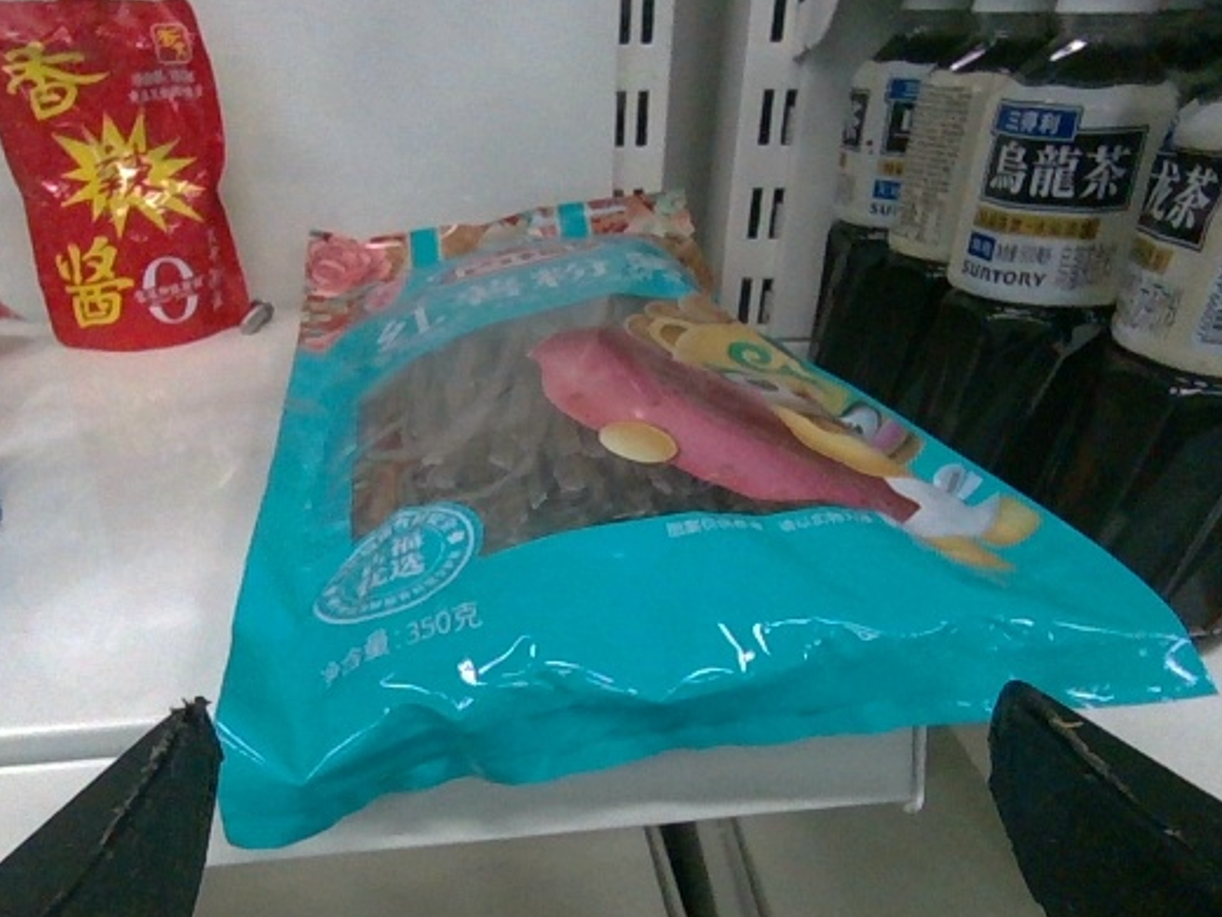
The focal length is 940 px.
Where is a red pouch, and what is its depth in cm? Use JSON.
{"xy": [99, 90], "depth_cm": 40.9}
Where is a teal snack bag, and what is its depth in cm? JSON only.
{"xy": [578, 533], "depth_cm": 21.7}
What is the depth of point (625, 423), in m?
0.255
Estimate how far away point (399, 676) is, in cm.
19.0
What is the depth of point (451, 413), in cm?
29.1
